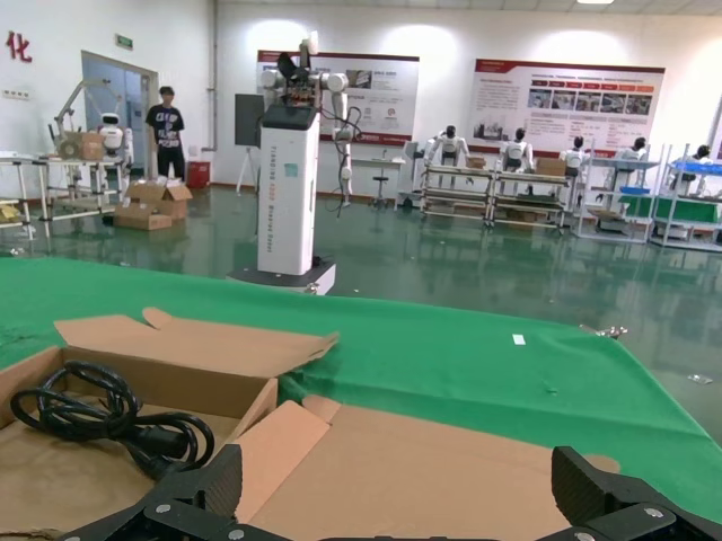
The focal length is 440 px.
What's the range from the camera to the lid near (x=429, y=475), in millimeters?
383 mm

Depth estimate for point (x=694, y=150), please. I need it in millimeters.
5767 mm

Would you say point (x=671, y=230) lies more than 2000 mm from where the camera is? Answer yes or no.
yes

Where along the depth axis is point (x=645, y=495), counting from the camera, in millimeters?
116 mm

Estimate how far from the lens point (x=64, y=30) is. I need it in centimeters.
478.0 cm

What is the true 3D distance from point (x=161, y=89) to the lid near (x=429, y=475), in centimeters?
639.8 cm

